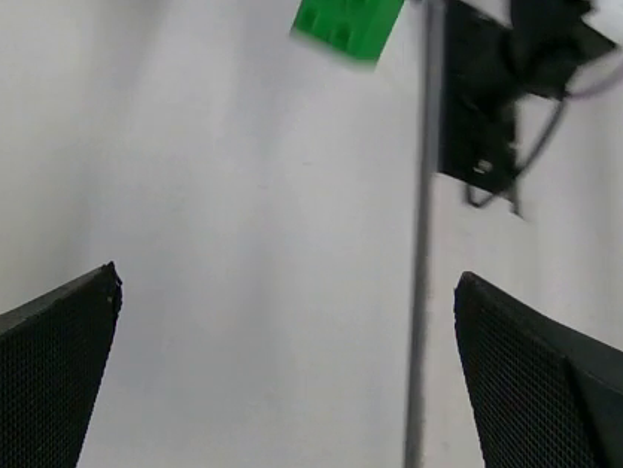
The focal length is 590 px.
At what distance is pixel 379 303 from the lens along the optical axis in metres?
0.445

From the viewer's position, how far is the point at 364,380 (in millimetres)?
421

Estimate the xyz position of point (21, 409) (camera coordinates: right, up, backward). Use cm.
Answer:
(-5.0, -3.0, -10.1)

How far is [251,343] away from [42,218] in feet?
0.495

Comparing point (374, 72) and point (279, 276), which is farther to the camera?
point (374, 72)

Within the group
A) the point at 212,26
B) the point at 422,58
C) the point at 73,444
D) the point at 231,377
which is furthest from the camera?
the point at 422,58

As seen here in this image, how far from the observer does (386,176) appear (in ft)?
1.585

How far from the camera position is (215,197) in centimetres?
40.2

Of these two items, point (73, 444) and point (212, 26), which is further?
point (212, 26)

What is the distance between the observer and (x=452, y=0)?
0.572m

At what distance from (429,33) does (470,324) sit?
48.3cm

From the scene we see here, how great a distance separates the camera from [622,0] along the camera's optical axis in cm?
39.7

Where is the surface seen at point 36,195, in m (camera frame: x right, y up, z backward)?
(-0.164, 0.023, -0.345)

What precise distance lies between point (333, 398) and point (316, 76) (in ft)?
0.828

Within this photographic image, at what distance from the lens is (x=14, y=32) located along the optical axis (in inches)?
14.32

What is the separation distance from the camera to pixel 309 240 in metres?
0.430

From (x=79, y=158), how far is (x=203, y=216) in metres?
0.087

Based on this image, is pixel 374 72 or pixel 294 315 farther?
pixel 374 72

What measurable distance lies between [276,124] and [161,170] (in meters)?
0.101

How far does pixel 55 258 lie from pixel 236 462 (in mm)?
164

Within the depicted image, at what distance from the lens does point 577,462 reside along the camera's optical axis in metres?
0.082

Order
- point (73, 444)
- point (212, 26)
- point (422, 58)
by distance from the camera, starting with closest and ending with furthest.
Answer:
point (73, 444)
point (212, 26)
point (422, 58)

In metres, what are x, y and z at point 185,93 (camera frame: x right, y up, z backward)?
(-0.090, 0.101, -0.412)
